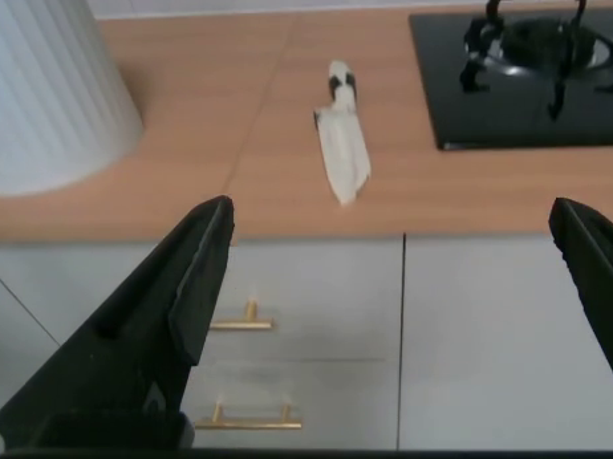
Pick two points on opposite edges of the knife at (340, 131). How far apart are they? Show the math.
Real size ≈ 4.2 cm
Endpoints: (318, 136), (362, 128)
Size in the image = √((362 − 318)² + (136 − 128)²) = 45 px
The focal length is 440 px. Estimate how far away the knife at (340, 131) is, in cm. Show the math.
Depth = focal length × real size / size in the image = 440 × 4.2 / 45 = 41.1 cm
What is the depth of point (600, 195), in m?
0.353
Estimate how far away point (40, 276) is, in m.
0.404
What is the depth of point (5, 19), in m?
0.310
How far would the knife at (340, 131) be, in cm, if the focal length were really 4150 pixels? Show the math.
Depth = focal length × real size / size in the image = 4150 × 4.2 / 45 = 387.3 cm
